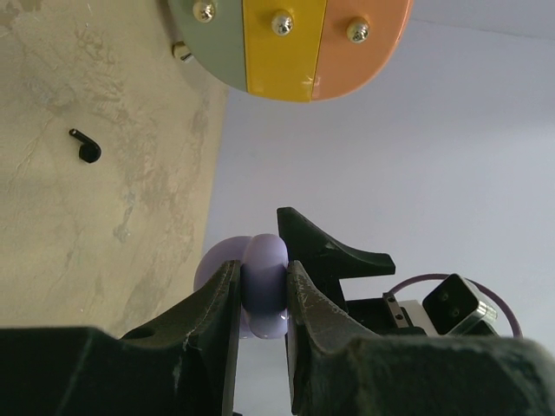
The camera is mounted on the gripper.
How far apart are the surface at (297, 150) and the surface at (262, 177) in real space, point to point?
Approximately 9.5 centimetres.

Camera-wise, the surface at (283, 92) or the surface at (262, 177), which is closer?
The surface at (283, 92).

Which is at less depth: the surface at (303, 224) or the surface at (527, 292)?
The surface at (303, 224).

Which of the surface at (103, 55) and the surface at (297, 150) is at the greater distance from the camera?
The surface at (297, 150).

Estimate the camera's range to the surface at (440, 134).
Approximately 71.3 centimetres.

